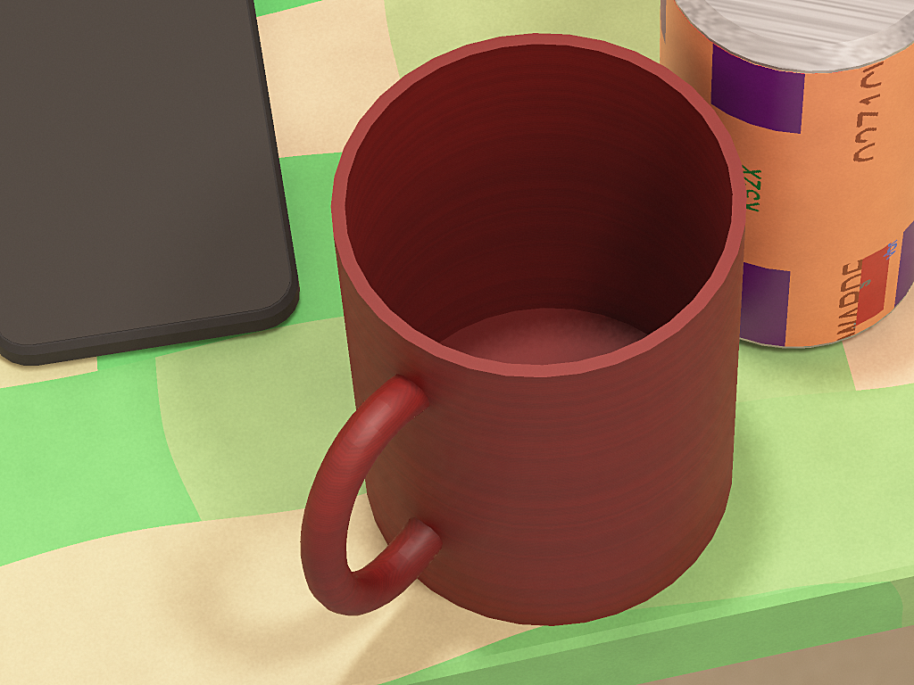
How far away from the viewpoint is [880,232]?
811 millimetres

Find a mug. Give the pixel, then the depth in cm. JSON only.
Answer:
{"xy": [533, 264], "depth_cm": 83.7}

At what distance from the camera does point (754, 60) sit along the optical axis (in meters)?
0.75

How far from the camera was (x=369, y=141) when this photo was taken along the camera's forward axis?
755 millimetres

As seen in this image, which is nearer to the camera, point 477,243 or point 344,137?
point 477,243

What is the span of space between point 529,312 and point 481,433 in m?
0.12

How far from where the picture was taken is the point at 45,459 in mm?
842

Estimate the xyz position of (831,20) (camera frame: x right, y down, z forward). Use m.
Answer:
(0.081, -0.070, 0.750)

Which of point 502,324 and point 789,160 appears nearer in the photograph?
point 789,160

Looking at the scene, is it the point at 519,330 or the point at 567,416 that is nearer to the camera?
the point at 567,416

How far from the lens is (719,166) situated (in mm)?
751

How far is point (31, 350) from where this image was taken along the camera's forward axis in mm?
850

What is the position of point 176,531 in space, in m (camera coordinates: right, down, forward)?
(-0.067, 0.045, 0.830)

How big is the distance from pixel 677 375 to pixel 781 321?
10.4 cm

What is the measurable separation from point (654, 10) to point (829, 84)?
159 mm

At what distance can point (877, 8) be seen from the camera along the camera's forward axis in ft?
2.46

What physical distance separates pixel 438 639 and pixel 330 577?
6.7 centimetres

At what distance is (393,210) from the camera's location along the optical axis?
0.79 meters
